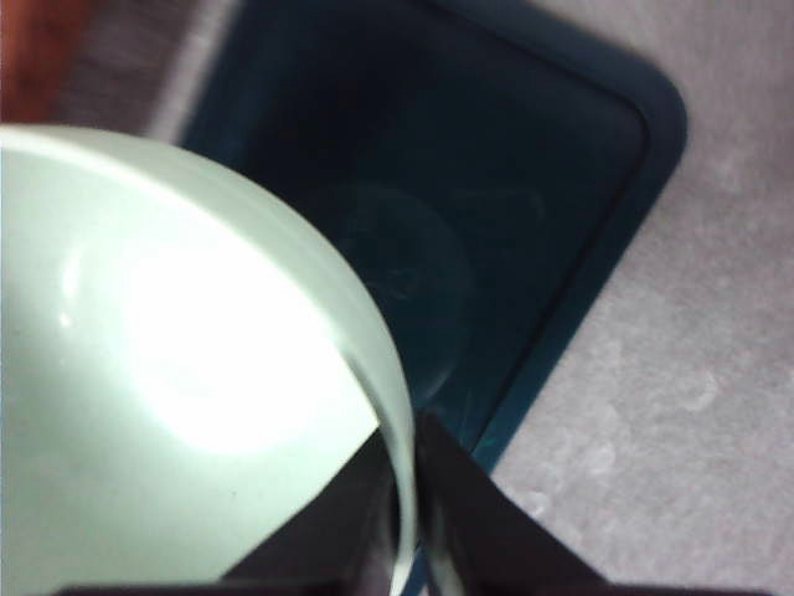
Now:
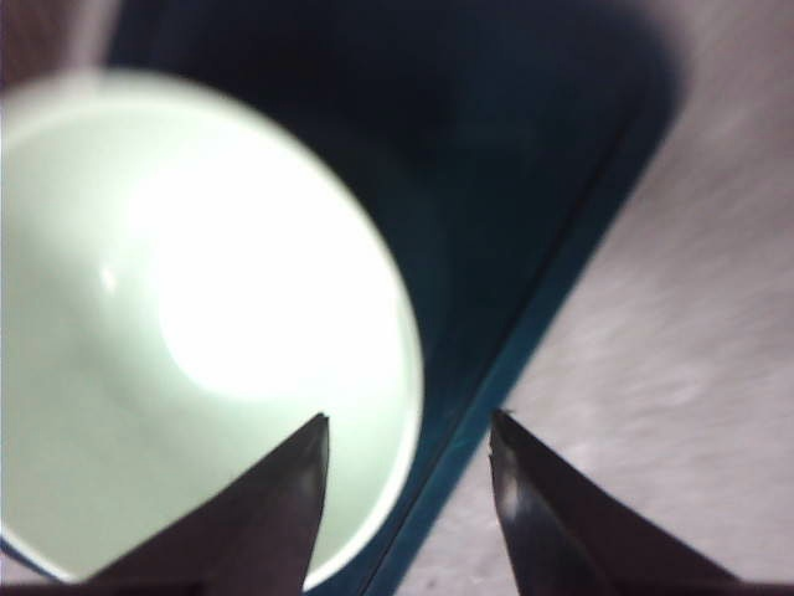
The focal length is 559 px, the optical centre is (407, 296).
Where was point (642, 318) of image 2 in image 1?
[661, 328]
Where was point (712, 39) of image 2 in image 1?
[719, 84]
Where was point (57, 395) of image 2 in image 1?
hidden
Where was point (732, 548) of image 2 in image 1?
[750, 551]
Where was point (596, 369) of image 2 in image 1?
[619, 374]
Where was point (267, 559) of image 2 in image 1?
on the gripper
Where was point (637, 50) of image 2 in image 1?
[653, 93]
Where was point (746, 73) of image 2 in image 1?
[750, 113]
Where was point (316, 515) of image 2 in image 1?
on the gripper
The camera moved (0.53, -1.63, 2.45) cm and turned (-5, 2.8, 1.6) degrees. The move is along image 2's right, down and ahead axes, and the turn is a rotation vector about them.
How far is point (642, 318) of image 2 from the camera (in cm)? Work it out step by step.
Same point in image 1: (661, 328)
Lens distortion: small
Without the rotation = (661, 328) rotated by (5, -2.8, -1.6) degrees = (629, 272)
Parallax in y = 272 − 318 = -46 px
Pixels from centre = 272 − 296 = -24 px
Depth = (focal length × move down − pixels from centre × move ahead) / parallax = (559 × (-1.63) − (-24) × 2.45) / (-46) = (-911.17 − (-58.8)) / (-46) = -852.37 / (-46) = 18.5 cm
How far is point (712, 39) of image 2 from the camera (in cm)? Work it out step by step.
Same point in image 1: (719, 84)
Lens distortion: small
Without the rotation = (719, 84) rotated by (5, -2.8, -1.6) degrees = (688, 24)
Parallax in x = 688 − 712 = -24 px
Pixels from centre = 688 − 407 = 281 px
Depth = (focal length × move right − pixels from centre × move ahead) / parallax = (559 × 0.53 − 281 × 2.45) / (-24) = (296.27 − 688.45) / (-24) = -392.18 / (-24) = 16.3 cm
